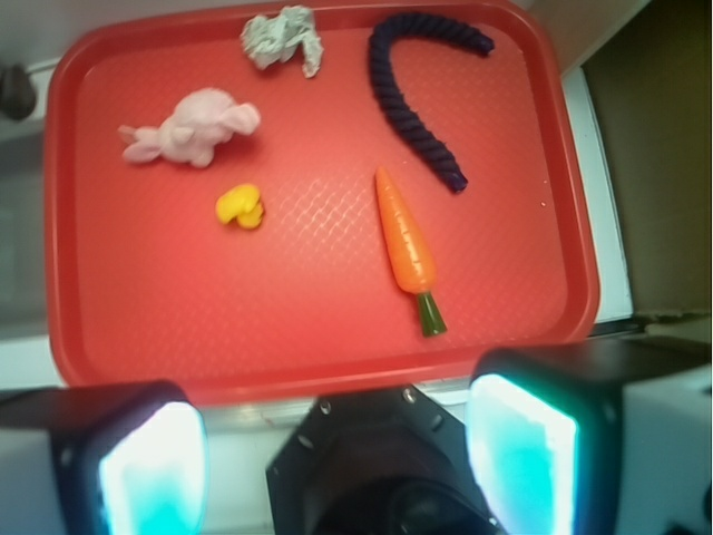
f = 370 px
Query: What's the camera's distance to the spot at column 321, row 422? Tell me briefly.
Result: In camera coordinates, the spot at column 321, row 422 has a depth of 258 mm.
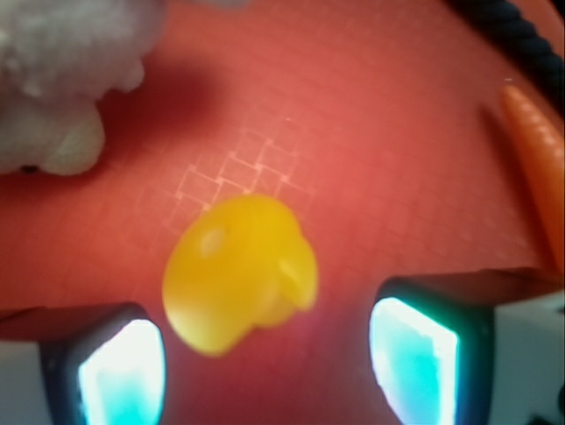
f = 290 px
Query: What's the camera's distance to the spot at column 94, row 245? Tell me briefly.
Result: In camera coordinates, the spot at column 94, row 245 has a depth of 72 mm.
